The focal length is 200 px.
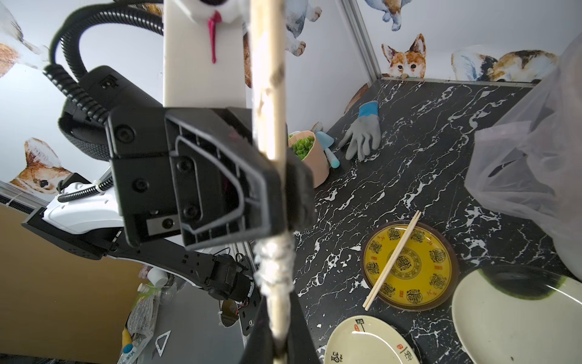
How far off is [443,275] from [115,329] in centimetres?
124.6

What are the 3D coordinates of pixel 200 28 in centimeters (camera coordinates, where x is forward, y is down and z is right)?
(10.0, -7.2, -4.0)

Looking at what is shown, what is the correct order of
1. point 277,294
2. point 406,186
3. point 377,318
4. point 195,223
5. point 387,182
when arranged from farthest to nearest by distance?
point 387,182, point 406,186, point 377,318, point 195,223, point 277,294

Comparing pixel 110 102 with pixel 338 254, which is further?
pixel 338 254

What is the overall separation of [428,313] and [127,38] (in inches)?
32.07

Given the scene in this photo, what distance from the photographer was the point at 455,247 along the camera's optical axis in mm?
342

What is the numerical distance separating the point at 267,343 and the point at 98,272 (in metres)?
1.044

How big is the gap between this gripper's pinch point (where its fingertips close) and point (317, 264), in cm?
42.0

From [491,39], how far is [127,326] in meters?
1.270

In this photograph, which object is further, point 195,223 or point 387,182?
point 387,182

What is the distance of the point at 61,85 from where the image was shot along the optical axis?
0.125 meters

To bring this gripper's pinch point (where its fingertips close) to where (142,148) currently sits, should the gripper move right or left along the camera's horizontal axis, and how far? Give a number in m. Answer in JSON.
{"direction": "left", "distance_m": 0.073}

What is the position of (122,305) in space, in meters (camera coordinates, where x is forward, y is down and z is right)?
(0.870, 0.481, -0.683)

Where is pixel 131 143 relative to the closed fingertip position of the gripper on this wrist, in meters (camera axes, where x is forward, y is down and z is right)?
(0.003, -0.069, -0.077)

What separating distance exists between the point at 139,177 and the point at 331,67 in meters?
0.751

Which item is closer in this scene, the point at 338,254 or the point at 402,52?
the point at 338,254

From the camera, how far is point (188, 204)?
9.8 cm

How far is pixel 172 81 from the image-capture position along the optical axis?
103 mm

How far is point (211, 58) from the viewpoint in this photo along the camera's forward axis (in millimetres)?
106

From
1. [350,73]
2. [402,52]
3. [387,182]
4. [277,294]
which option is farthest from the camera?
[350,73]

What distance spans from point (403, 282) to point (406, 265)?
28 mm

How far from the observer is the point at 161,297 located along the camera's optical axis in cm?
78.9

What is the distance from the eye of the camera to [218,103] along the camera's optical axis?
114mm

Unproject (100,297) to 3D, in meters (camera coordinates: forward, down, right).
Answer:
(0.821, 0.426, -0.737)

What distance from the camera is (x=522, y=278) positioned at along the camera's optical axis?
0.264 m

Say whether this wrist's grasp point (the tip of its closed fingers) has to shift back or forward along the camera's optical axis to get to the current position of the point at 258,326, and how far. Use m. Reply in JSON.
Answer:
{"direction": "back", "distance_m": 0.027}

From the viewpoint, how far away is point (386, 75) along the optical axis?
2.436 feet
